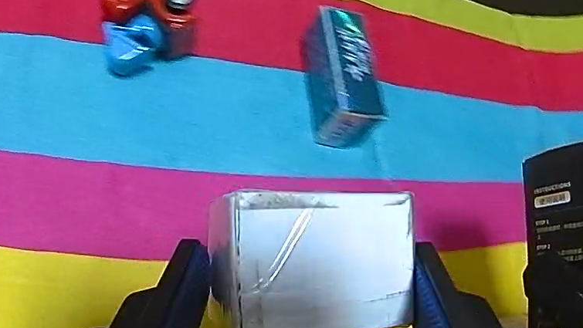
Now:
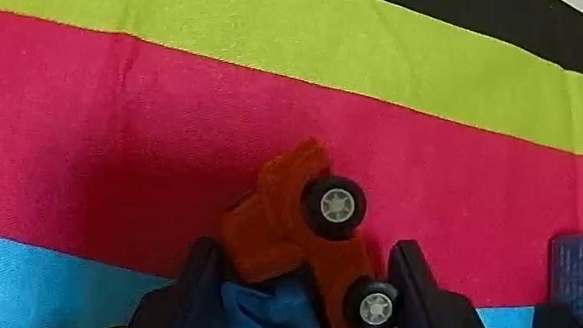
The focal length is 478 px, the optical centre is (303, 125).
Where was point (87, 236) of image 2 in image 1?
[31, 28]
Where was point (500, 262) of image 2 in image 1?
[286, 48]
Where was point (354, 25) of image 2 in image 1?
out of view
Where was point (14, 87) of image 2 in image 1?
out of view
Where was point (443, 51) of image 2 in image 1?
out of view
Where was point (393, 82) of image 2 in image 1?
out of view
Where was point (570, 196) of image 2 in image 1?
hidden
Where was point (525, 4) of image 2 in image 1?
out of view
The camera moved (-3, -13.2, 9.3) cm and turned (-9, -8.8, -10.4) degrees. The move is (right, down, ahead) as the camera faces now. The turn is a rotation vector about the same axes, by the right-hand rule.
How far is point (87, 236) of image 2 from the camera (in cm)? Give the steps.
Match in image 1: (31, 28)
Lens distortion: too large to triangulate
Depth: about 11.7 cm
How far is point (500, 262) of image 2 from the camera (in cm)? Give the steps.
Match in image 1: (286, 48)
Lens distortion: too large to triangulate
Depth: about 15.9 cm
